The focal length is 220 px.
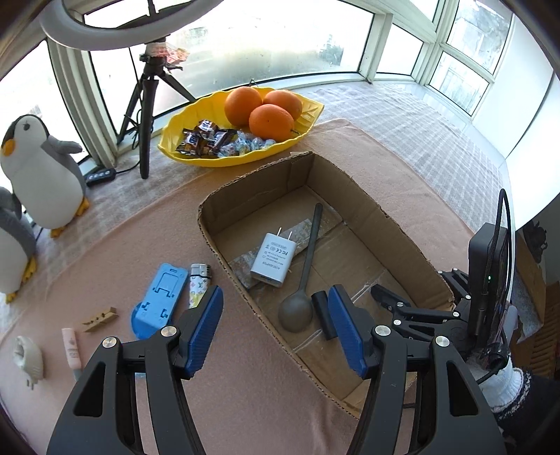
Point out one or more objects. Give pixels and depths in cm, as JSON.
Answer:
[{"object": "blue stand", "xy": [159, 301], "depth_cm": 19.4}, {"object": "tabletop", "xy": [245, 385], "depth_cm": 17.5}]

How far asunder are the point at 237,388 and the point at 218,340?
5.5 cm

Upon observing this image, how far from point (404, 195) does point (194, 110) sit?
407mm

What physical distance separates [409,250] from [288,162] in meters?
0.173

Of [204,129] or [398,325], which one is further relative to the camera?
[204,129]

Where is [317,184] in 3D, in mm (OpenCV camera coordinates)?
(57, -65, 284)

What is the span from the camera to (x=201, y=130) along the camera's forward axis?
11.80 inches

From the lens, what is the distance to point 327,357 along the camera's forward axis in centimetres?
19.1

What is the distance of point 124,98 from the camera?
0.268 metres

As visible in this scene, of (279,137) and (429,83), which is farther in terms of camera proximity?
(429,83)

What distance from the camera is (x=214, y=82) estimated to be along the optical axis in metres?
0.379

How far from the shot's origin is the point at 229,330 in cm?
20.3

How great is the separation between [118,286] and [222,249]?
146mm

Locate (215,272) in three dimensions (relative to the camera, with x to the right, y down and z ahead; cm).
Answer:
(-6.8, 4.5, 23.3)

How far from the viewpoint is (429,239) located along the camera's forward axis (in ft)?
0.927

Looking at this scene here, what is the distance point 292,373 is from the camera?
0.608ft

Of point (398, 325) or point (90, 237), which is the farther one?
point (90, 237)

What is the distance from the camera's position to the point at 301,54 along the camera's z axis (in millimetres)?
448
